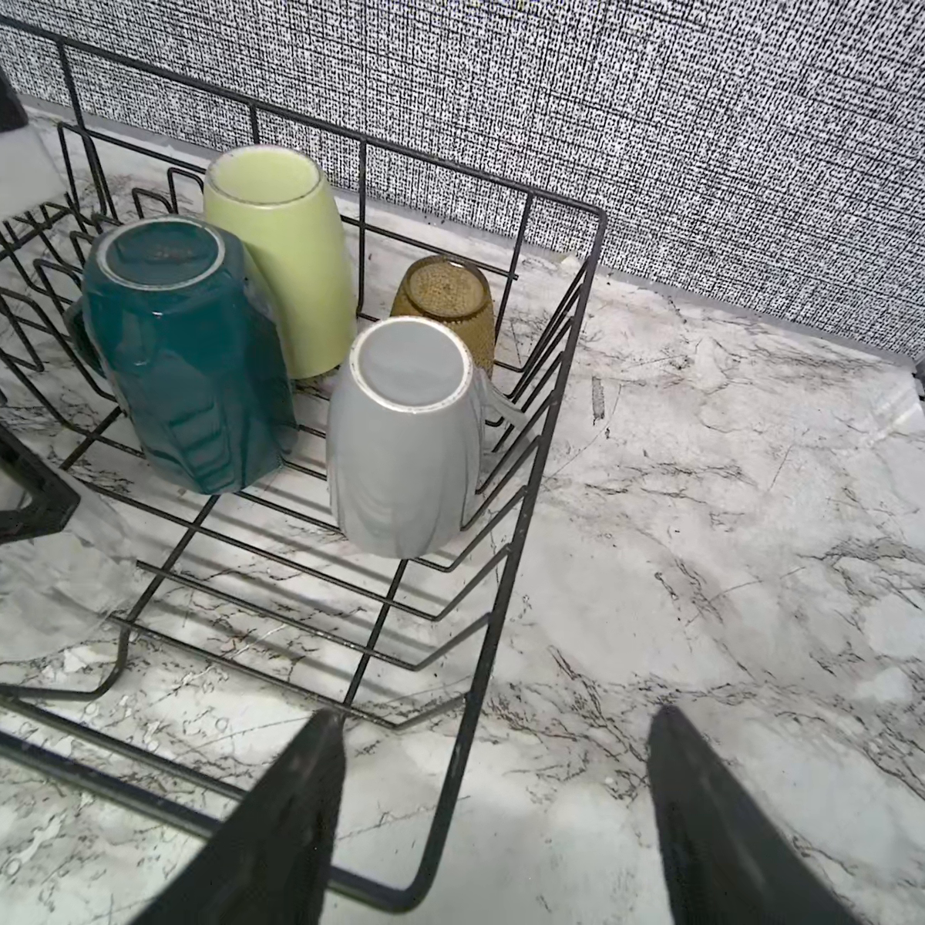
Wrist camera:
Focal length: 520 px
If the grey-white mug located at (415, 396) is going to bump into the pale green mug located at (270, 200) by moving sideways, it has to move which way in the picture, right or left?
Answer:
left
If the pale green mug located at (270, 200)'s image x-coordinate (increasing rightward) were mistakenly reported using the grey-white mug located at (415, 396)'s, would the value be too small or too large?
Answer:
too large
